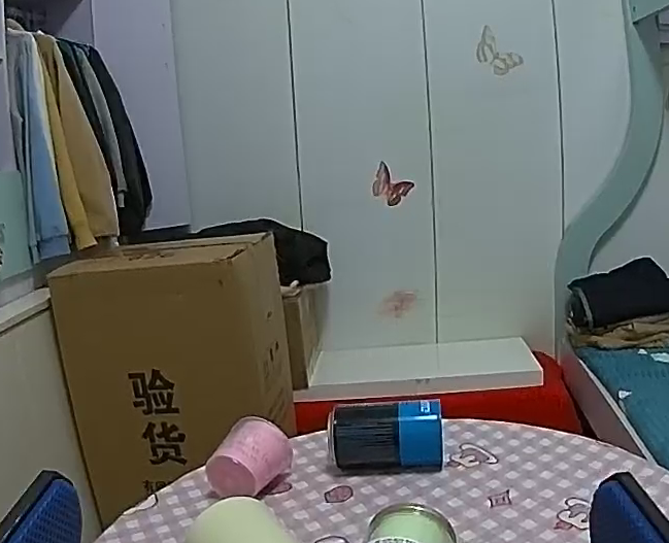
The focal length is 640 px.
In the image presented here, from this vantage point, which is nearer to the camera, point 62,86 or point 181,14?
point 62,86

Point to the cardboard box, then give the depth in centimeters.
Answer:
[179, 351], 127.3 centimeters

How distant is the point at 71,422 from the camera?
4.424 feet

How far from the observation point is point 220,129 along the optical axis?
6.258ft

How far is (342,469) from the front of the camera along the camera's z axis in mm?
632

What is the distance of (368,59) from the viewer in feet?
6.01

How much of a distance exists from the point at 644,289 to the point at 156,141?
148.4cm

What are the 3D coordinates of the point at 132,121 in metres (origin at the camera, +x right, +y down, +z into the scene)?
(-0.611, -0.461, 1.836)

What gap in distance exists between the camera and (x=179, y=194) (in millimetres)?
1886

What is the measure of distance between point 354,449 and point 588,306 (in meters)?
1.24

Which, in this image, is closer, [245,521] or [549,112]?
[245,521]

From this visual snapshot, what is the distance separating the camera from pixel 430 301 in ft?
6.45

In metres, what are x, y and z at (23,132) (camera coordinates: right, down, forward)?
(-0.743, -0.340, 1.376)

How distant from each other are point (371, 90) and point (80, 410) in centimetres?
120.8

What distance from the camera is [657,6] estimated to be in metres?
1.50

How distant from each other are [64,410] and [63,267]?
12.78 inches

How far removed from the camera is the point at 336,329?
2003 mm

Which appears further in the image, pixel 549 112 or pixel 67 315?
pixel 549 112
